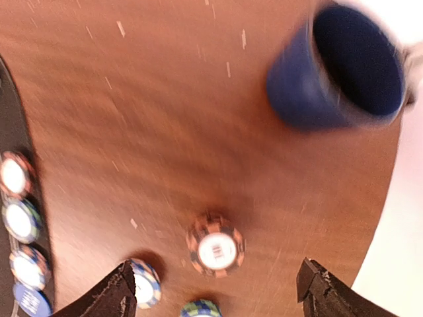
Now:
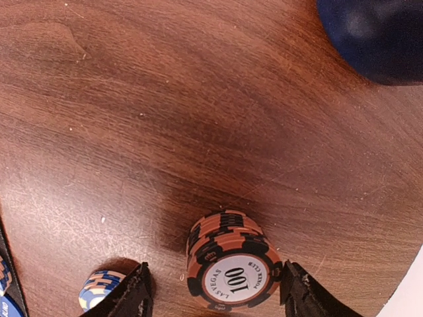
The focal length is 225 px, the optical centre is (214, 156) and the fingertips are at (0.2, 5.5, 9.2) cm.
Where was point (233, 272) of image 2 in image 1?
[215, 247]
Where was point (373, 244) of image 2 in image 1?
[318, 241]
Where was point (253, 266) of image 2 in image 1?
[227, 243]
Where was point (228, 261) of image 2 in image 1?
[212, 240]
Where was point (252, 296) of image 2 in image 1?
[228, 264]
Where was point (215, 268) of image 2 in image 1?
[205, 244]
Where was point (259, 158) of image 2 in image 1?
[230, 183]
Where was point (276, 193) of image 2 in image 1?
[242, 204]
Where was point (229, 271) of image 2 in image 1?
[213, 246]
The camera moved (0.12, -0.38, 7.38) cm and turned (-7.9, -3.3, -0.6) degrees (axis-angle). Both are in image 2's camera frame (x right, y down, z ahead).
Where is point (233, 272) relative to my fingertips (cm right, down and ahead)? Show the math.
In image 1: (215, 247)
Lens distortion: noticeable, but triangulation still works here
With the camera's turn undone = (215, 247) rotated by (7.9, 3.3, 0.6) degrees = (227, 213)
Shift in y = 213 - 272 = -59 px
Pixels from centre = 213 - 156 = 57 px
Depth = (focal length * move down - pixels from centre * move ahead) / shift = (225 * (-0.38) - 57 * 7.38) / (-59) = (-85.5 - 420.66) / (-59) = -506.16 / (-59) = 8.6 cm
Right of the camera ≈ 0.8 cm
Down from the camera ≈ 4.9 cm
Offset = (right, down, depth) - fingertips = (0.8, 4.9, 8.6) - (0.2, 5.5, 9.2) = (0.6, -0.6, -0.6) cm
Between the fingers? yes
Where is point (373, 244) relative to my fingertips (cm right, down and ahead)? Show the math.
In image 1: (318, 241)
Lens distortion: too large to triangulate
Depth ≈ 12.1 cm
Right of the camera ≈ 11.1 cm
Down from the camera ≈ 6.1 cm
Offset = (right, down, depth) - fingertips = (11.1, 6.1, 12.1) - (0.2, 5.5, 9.2) = (10.9, 0.6, 2.9) cm
Between the fingers? no
